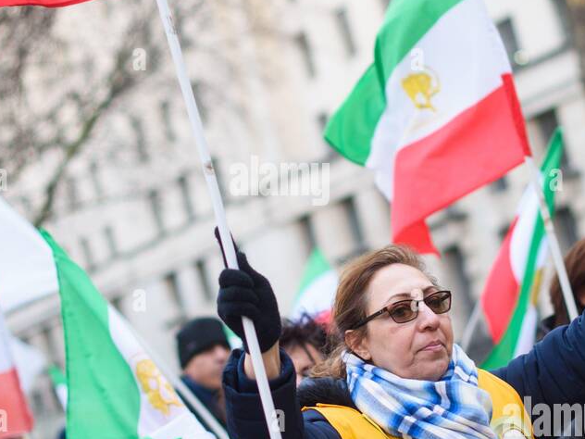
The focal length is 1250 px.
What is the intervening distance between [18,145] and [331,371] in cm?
1642

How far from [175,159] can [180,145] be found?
10407 millimetres

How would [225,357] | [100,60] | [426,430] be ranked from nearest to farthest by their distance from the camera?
[426,430]
[225,357]
[100,60]

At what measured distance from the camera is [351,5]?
39578mm

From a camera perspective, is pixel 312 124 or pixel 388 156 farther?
pixel 312 124

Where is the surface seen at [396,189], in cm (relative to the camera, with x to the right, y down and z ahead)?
(44, -13, 528)

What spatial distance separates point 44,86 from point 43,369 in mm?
9662

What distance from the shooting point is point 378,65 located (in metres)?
5.44

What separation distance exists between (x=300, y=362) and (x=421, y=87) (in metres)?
1.47

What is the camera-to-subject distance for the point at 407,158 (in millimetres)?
5280

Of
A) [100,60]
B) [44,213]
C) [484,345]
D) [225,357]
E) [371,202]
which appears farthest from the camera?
[371,202]

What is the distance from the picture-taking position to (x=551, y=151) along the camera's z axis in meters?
6.51

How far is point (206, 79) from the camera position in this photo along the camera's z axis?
922 inches

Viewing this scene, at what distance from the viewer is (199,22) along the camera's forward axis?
68.1ft

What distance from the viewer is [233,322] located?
2.62m

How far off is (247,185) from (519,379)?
136ft

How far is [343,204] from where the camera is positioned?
4208 centimetres

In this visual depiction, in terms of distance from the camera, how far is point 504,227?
37.3 meters

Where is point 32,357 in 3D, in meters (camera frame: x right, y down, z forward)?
(-2.39, 1.28, 11.49)

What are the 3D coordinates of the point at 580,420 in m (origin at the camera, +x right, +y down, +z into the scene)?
(0.94, 0.65, 4.08)

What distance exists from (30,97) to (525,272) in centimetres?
1925

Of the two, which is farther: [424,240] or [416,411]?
[424,240]
